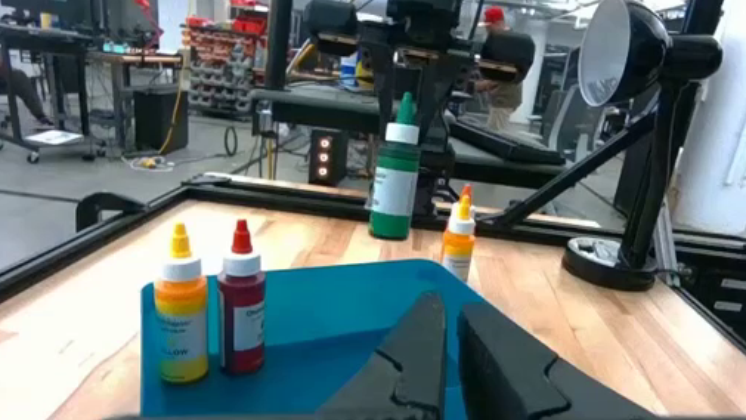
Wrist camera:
Does reaching the red-tipped food coloring bottle located at (243, 277) mean moving the hand left or right? Answer: left
Is the yellow-topped bottle located at (180, 296) left or right of the gripper, and by how much (mm)? A rough figure will do. Answer: left 178mm
How far does the arm still need to advance before the fingertips are even with the yellow-topped bottle located at (180, 296) (mm)? A rough figure will do. Answer: 208mm
